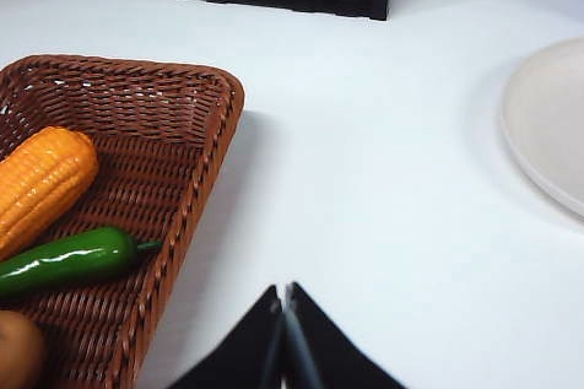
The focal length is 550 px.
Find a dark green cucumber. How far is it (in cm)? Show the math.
Position in the image: (48, 263)
Endpoints: (45, 244), (57, 289)
Size in the image = √((57 - 45)² + (289 - 244)²) = 47 px
True size ≈ 2.9 cm
Depth = focal length × true size / size in the image = 550 × 2.9 / 47 = 33.9 cm
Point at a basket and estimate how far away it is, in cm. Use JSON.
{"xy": [171, 97], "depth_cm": 41.5}
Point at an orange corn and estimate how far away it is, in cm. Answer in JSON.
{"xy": [9, 207], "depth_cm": 34.5}
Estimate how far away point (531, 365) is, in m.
0.315
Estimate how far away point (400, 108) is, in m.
0.461
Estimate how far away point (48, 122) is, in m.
0.446
